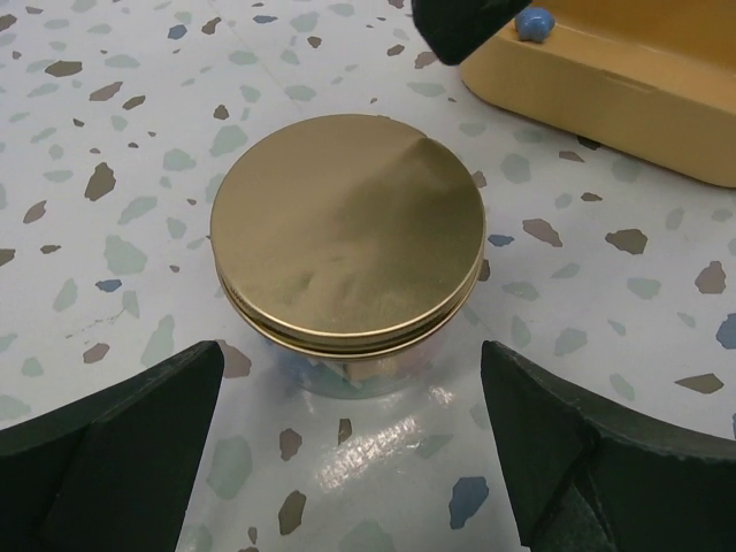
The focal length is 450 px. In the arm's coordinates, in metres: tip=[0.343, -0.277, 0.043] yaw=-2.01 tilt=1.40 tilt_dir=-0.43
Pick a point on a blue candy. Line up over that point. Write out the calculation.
Blue candy: at (535, 22)
Going straight down, the gripper lands at: (350, 353)
Offset right in the image: about 0.106 m
Offset up in the image: about 0.218 m
Image right, in the arm's axes = (cos(yaw), sin(yaw)) = (cos(-2.01), sin(-2.01)) = (-0.425, -0.905)
Image up, in the arm's axes = (-sin(yaw), cos(yaw)) = (0.905, -0.425)
Move = offset right * image right + offset up * image up = 0.106 * (-0.425, -0.905) + 0.218 * (0.905, -0.425) = (0.152, -0.189) m
New position = tip + move = (0.343, -0.277) + (0.152, -0.189) = (0.495, -0.466) m
Length of the move = sqrt(0.152^2 + (-0.189)^2) = 0.243 m
Lined up before moving (within 0.02 m)? 0.243 >= 0.02, so no
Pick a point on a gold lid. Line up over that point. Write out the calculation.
Gold lid: at (349, 224)
Going straight down, the gripper lands at: (350, 353)
Offset right in the image: about 0.002 m
Offset up in the image: about 0.025 m
Image right, in the arm's axes = (cos(yaw), sin(yaw)) = (cos(-2.01), sin(-2.01)) = (-0.425, -0.905)
Image up, in the arm's axes = (-sin(yaw), cos(yaw)) = (0.905, -0.425)
Move = offset right * image right + offset up * image up = 0.002 * (-0.425, -0.905) + 0.025 * (0.905, -0.425) = (0.022, -0.012) m
New position = tip + move = (0.343, -0.277) + (0.022, -0.012) = (0.365, -0.289) m
Length of the move = sqrt(0.022^2 + (-0.012)^2) = 0.025 m
Lined up before moving (within 0.02 m)? 0.025 >= 0.02, so no
